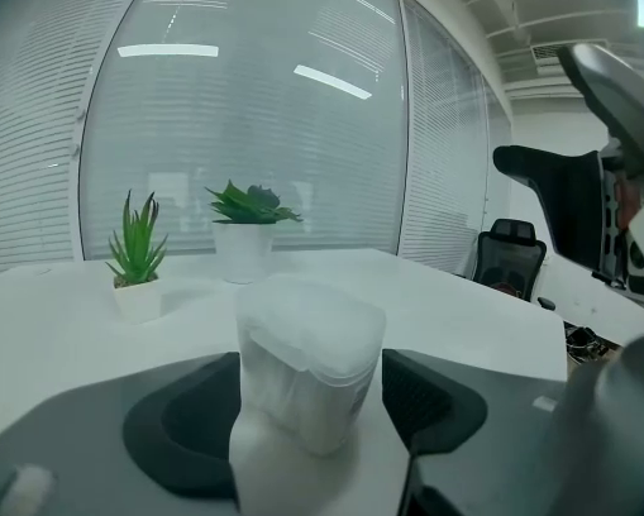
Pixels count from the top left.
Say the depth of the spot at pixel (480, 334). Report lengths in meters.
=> Roughly 0.182 metres.
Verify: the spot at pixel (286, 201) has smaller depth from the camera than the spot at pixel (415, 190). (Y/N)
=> Y.
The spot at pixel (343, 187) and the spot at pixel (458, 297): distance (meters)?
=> They're about 0.462 metres apart.
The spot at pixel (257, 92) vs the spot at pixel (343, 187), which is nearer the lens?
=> The spot at pixel (257, 92), it seems.
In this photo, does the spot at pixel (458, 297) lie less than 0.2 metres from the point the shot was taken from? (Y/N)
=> N.
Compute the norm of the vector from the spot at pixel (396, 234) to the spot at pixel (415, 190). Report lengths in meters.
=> It comes to 0.215 metres.
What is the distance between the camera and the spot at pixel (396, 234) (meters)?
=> Estimated at 0.766 metres.
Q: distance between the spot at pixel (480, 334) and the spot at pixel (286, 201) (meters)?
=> About 0.516 metres.
